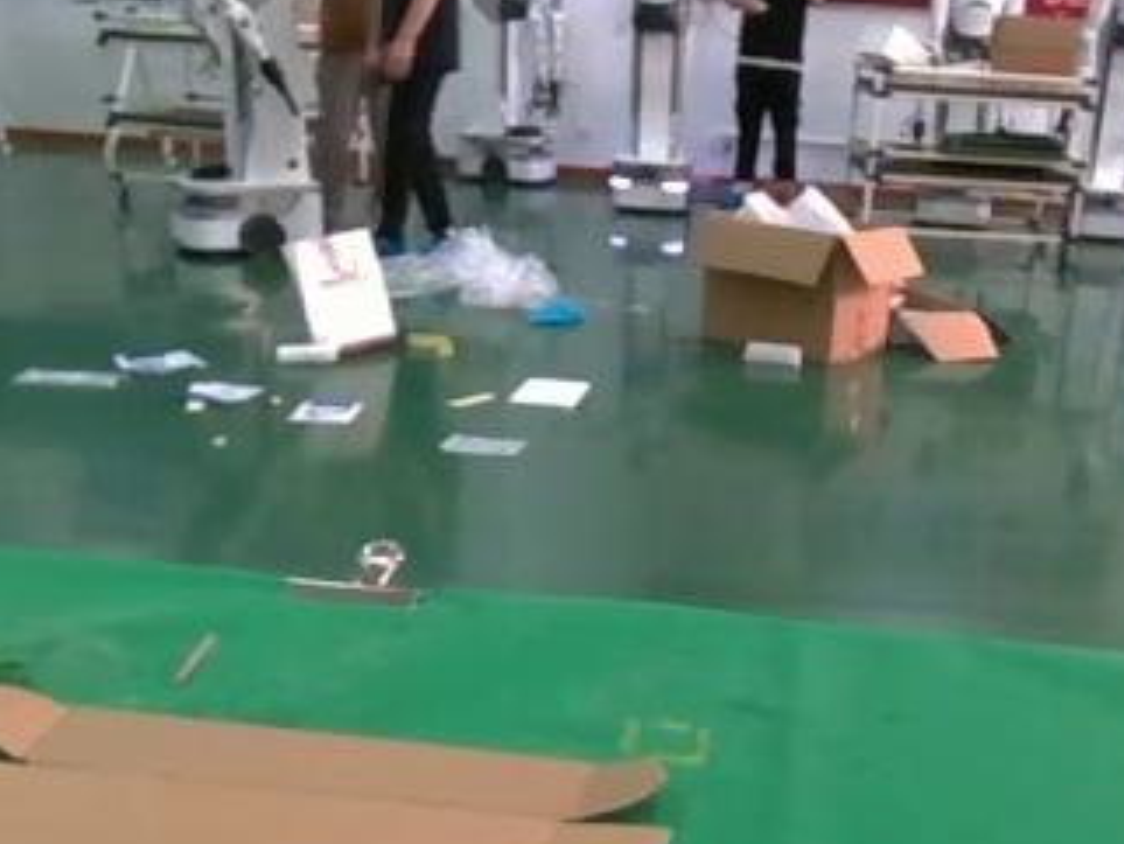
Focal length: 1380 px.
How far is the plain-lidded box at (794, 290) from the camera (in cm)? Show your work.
Physical size: about 55.5 cm
Endpoints: (704, 283), (889, 298)
Size in pixels = sqrt((889 - 704)^2 + (298 - 283)^2) = 186 px
Depth = focal length * physical size / size in pixels = 1380 * 55.5 / 186 = 411.8 cm
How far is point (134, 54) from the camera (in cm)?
545.9
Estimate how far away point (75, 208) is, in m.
5.099
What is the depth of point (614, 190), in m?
5.760
